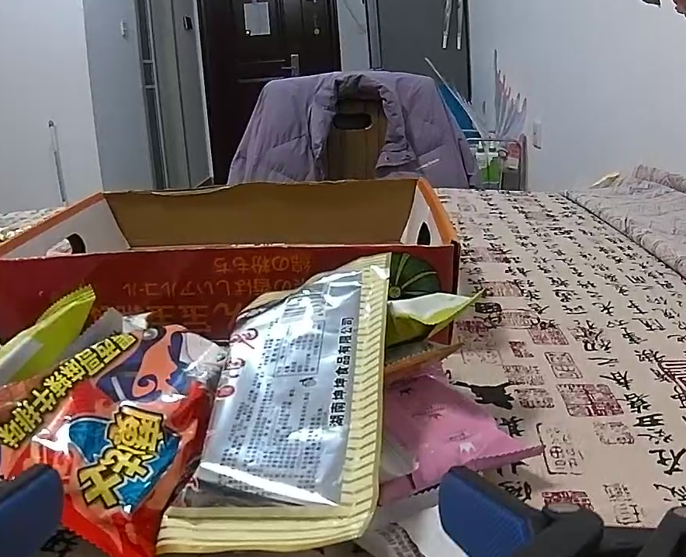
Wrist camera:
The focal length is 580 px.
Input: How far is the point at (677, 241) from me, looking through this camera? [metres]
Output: 0.57
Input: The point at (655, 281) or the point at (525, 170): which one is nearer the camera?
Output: point at (655, 281)
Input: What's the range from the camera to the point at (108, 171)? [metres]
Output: 2.87
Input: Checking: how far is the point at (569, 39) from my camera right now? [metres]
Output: 1.54
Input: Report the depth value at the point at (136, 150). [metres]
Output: 3.29
